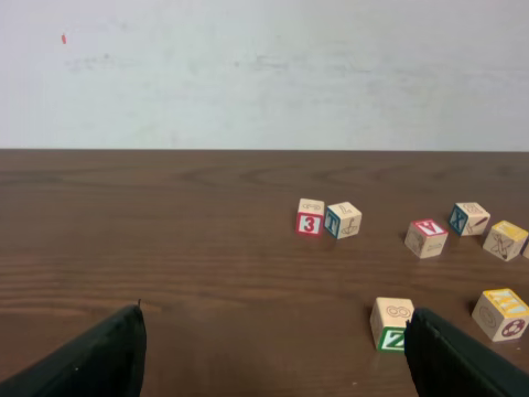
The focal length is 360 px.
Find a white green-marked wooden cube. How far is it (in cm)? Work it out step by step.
Position in the image: (392, 310)
Endpoints: (383, 350), (395, 299)
Size in pixels = √((395 − 383)² + (350 − 299)²) = 52 px
True size ≈ 4.1 cm
Distance from the camera = focal length × true size / size in pixels = 360 × 4.1 / 52 = 28.4 cm
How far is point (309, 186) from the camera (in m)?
0.512
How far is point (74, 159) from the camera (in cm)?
53.7
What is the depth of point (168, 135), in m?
0.574
